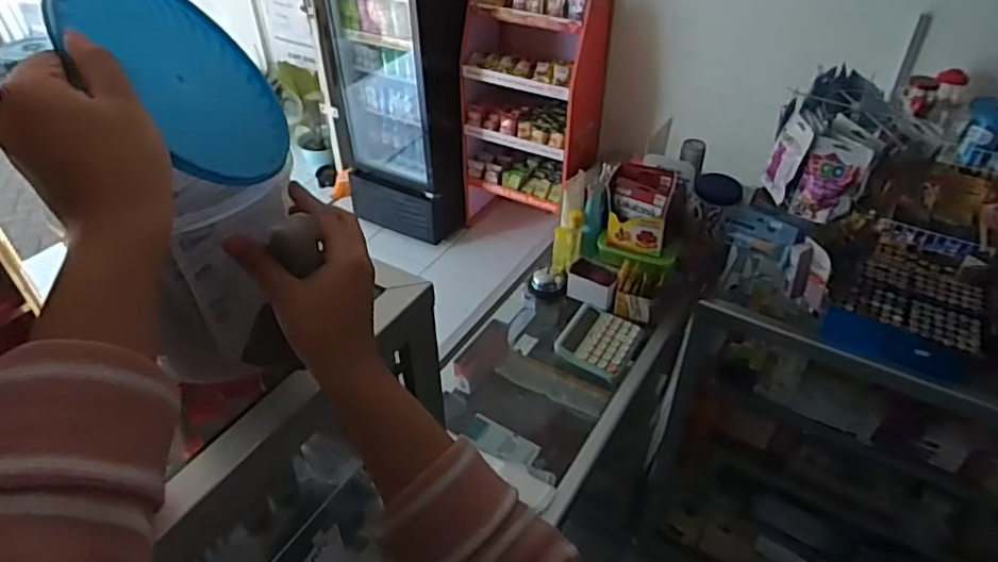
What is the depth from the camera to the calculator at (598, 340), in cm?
120.2
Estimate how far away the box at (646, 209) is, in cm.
126.3
